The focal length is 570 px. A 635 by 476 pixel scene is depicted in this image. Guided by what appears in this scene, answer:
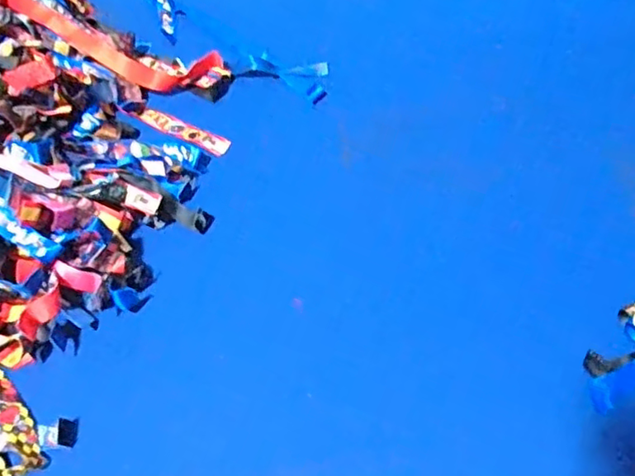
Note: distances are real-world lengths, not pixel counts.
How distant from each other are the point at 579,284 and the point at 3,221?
0.53m

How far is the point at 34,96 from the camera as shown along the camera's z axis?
0.58m

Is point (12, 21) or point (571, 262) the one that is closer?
point (571, 262)

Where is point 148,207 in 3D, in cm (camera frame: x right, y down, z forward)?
(-15.4, -2.8, 53.3)

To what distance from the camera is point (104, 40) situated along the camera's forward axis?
66.4 centimetres

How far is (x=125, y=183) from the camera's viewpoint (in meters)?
0.54

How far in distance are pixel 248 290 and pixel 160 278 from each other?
0.08m

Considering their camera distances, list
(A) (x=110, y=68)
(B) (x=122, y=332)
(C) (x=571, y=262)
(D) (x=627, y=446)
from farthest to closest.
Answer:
(A) (x=110, y=68) > (C) (x=571, y=262) > (B) (x=122, y=332) > (D) (x=627, y=446)

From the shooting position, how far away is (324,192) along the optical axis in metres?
0.60

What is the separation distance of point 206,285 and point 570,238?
369 mm

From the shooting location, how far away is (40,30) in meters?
0.66

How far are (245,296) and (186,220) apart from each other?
0.297 ft

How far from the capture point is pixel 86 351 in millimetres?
483

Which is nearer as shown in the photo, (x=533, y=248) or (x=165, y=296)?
(x=165, y=296)

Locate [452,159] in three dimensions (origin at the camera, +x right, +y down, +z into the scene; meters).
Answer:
(0.147, -0.085, 0.621)

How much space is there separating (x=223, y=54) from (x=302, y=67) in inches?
3.73

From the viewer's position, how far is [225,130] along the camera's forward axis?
0.62 metres

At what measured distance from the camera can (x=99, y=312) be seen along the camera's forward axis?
48.6 centimetres

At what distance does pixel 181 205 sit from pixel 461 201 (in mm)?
289

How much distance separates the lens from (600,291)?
554 millimetres

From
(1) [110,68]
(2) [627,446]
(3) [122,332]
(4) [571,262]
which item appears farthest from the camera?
(1) [110,68]

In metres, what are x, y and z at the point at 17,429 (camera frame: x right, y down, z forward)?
(-0.220, 0.141, 0.428)

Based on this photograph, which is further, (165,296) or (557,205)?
(557,205)
